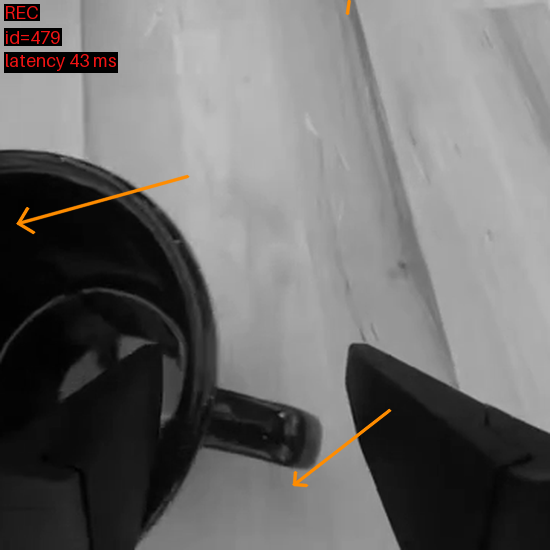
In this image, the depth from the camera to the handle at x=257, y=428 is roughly 12 cm.
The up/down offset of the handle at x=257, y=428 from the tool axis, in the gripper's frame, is 2 cm down.
